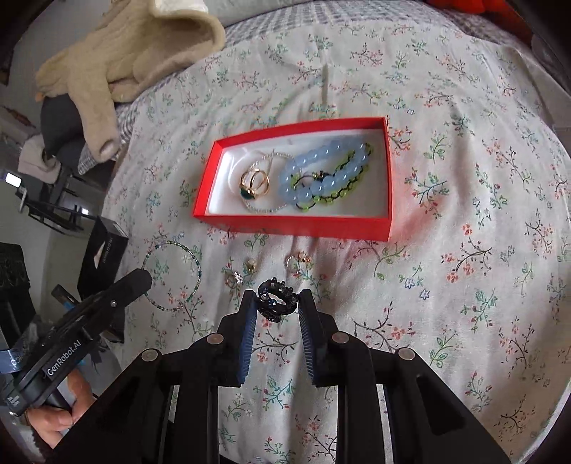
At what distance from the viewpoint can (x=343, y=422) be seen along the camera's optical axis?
0.145ft

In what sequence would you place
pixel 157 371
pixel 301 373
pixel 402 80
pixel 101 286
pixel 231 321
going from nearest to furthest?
pixel 157 371, pixel 231 321, pixel 301 373, pixel 402 80, pixel 101 286

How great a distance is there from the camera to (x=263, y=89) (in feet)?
1.051

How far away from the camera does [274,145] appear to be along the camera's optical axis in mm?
208

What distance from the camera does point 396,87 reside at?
207 millimetres

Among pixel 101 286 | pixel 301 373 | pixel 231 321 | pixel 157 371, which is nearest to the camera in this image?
pixel 157 371

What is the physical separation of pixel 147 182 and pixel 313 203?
33.4cm

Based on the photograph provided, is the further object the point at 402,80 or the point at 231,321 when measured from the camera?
the point at 402,80

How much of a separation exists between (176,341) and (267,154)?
0.246 meters

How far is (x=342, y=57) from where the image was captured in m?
0.261

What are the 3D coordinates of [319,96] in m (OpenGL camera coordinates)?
(0.055, 0.199, -0.249)

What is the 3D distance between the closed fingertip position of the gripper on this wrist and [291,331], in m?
0.083

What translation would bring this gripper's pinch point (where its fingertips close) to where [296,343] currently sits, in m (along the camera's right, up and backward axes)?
(0.015, -0.059, -0.061)

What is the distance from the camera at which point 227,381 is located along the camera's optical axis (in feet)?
0.213

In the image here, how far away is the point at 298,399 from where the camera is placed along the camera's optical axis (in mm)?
170

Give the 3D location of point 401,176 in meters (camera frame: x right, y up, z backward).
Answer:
(0.119, 0.063, -0.184)

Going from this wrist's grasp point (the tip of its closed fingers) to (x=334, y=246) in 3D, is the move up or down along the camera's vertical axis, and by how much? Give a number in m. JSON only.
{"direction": "up", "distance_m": 0.032}

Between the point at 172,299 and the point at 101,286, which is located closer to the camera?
the point at 172,299

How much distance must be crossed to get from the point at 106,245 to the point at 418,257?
0.466 meters

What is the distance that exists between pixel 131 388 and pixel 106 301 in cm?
9.5

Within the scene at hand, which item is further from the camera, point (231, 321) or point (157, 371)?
point (231, 321)

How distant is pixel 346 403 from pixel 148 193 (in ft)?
1.325

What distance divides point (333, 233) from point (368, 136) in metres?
0.090

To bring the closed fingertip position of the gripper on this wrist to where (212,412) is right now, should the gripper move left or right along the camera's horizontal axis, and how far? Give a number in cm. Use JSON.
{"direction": "left", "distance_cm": 2.1}

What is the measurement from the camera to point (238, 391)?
0.623ft

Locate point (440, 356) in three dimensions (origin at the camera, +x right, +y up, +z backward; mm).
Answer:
(136, -97, -129)

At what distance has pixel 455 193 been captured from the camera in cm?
15.5
